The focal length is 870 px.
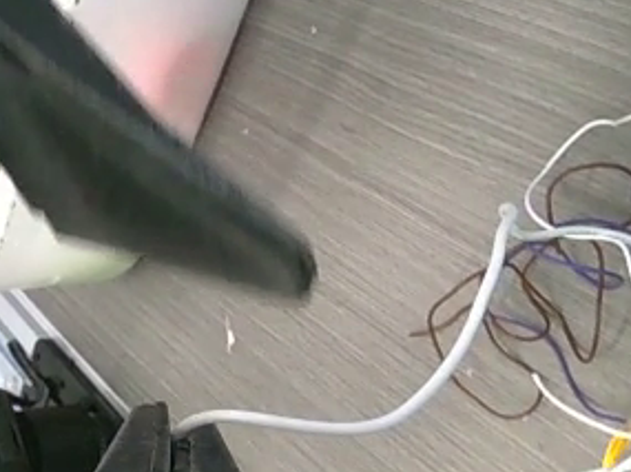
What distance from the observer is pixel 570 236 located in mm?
397

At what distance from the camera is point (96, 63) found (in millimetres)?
156

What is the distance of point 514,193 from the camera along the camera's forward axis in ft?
1.375

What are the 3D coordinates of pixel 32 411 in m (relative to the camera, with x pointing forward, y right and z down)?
(0.576, -0.197, 0.121)

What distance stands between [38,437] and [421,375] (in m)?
0.271

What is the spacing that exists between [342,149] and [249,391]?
0.156 m

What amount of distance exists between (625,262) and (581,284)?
21mm

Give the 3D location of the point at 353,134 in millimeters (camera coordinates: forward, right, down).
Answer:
(482, 19, -54)

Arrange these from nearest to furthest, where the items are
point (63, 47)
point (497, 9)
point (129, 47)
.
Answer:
1. point (63, 47)
2. point (497, 9)
3. point (129, 47)

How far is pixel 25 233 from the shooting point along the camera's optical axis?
469 mm

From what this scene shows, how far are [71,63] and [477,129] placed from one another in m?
0.305

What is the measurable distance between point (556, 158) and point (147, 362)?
31.2 centimetres

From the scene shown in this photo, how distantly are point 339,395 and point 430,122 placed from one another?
0.152 meters

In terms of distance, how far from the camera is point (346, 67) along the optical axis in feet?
1.593

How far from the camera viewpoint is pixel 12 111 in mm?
162

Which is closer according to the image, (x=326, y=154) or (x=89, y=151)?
(x=89, y=151)

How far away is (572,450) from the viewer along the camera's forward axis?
0.395 metres

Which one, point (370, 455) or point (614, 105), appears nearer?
point (614, 105)

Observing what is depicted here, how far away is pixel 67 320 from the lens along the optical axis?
2.155 feet

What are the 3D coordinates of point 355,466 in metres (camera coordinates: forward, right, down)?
(0.471, 0.021, 0.126)

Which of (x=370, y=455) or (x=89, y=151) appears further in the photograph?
(x=370, y=455)

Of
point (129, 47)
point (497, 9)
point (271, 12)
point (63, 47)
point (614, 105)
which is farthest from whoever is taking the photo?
point (271, 12)

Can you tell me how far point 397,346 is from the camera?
45.7cm
